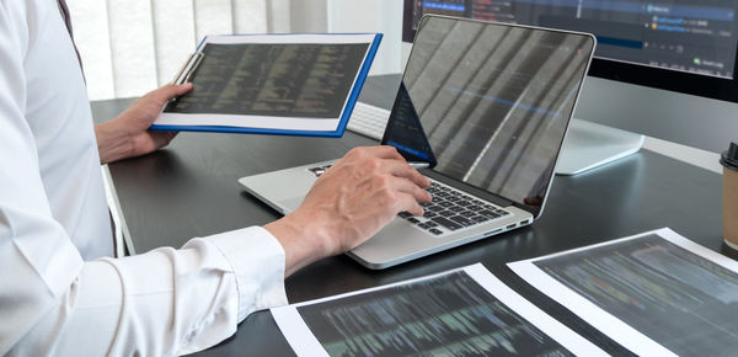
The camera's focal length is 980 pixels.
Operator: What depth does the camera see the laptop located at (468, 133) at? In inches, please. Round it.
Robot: Depth: 46 in.
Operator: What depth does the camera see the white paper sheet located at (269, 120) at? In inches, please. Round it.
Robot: Depth: 50 in.
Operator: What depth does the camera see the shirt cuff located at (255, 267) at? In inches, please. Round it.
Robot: Depth: 37 in.
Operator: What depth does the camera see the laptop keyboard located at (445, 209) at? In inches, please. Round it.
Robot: Depth: 42 in.
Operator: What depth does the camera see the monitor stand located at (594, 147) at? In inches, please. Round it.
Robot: Depth: 52 in.
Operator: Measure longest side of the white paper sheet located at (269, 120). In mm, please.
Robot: I'd say 291 mm.
